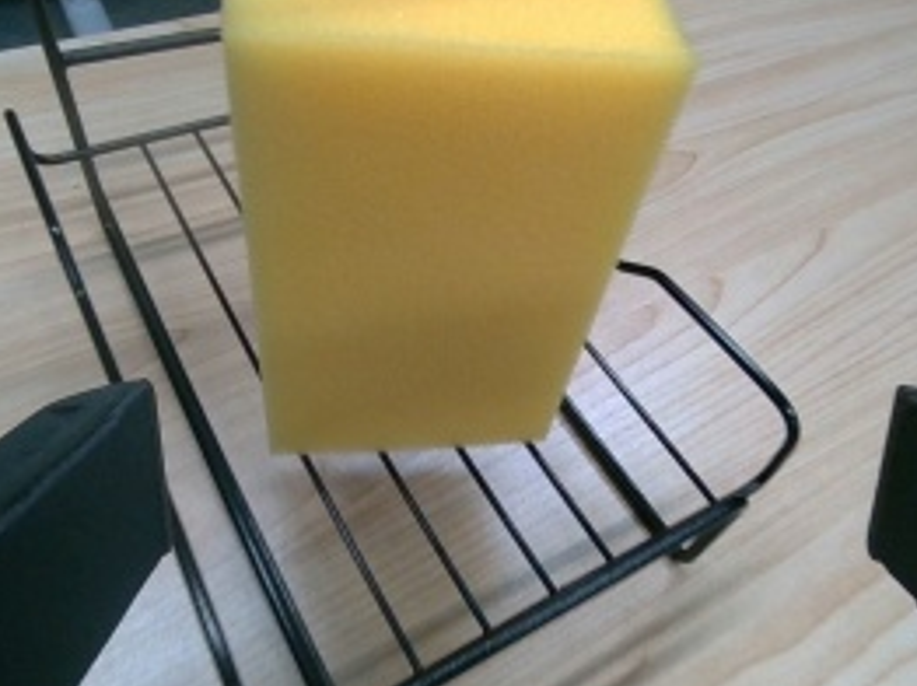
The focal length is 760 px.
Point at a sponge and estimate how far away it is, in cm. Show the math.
Pixel: (449, 194)
Endpoints: (243, 201), (638, 201)
Span in pixels = 638 - 243 = 395 px
Actual span: about 6.6 cm
Distance from the camera = focal length * actual span / span in pixels = 760 * 6.6 / 395 = 12.7 cm
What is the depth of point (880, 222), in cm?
32.7
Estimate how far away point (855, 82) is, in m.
0.394
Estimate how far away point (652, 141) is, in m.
0.121
